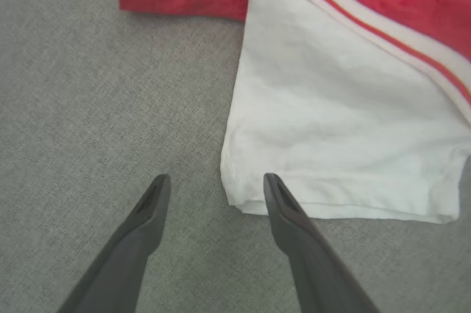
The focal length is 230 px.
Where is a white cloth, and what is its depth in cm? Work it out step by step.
Position in the image: (346, 124)
Endpoints: (339, 217), (371, 43)
Apparent size = √((371 - 339)² + (217 - 43)²) = 177 px
Real size ≈ 9.4 cm
Distance from the camera = focal length × real size / apparent size = 230 × 9.4 / 177 = 12.2 cm
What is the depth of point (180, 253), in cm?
13.8
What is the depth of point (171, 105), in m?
0.14
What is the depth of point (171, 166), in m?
0.14
